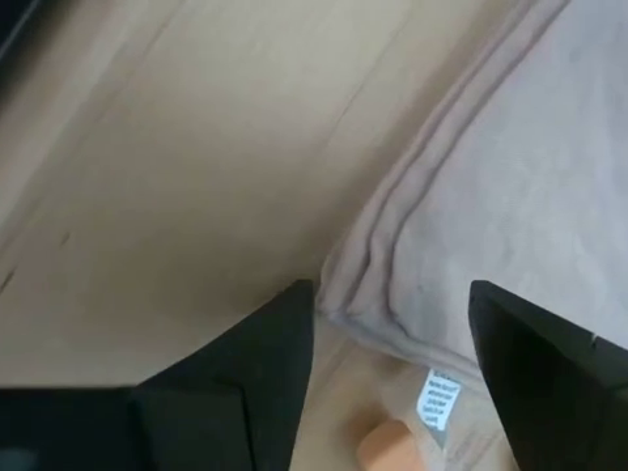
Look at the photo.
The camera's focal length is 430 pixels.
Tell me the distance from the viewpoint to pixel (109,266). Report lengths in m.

0.075 metres or so.

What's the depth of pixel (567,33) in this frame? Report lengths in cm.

It's about 9.9 centimetres away.

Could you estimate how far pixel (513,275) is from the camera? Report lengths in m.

Its depth is about 0.120 metres.

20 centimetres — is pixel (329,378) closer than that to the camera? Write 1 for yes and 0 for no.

1

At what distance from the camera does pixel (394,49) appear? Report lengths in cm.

Somewhere near 8.0 centimetres.

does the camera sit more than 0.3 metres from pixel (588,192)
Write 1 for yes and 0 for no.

0

